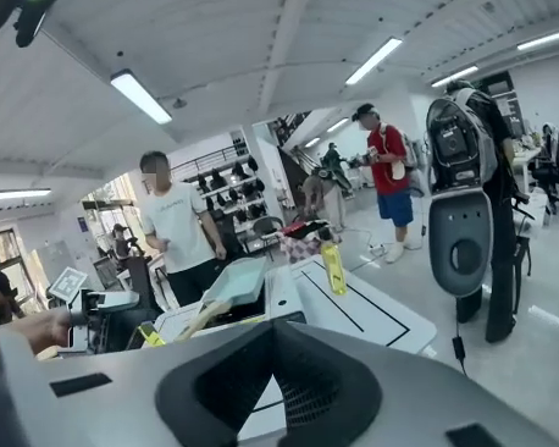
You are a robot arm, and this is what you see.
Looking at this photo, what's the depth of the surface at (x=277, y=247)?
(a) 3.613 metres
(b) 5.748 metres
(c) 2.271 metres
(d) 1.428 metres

(a) 3.613 metres

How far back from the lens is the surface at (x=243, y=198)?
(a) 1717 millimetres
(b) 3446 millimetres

(b) 3446 millimetres

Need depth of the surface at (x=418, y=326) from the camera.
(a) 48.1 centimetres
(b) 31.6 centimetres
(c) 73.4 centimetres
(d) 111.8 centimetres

(b) 31.6 centimetres

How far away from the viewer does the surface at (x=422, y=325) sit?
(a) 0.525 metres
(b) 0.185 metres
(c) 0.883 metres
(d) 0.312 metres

(d) 0.312 metres

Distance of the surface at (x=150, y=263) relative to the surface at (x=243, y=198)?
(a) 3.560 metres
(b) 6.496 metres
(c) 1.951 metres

(c) 1.951 metres

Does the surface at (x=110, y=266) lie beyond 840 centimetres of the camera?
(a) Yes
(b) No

(b) No

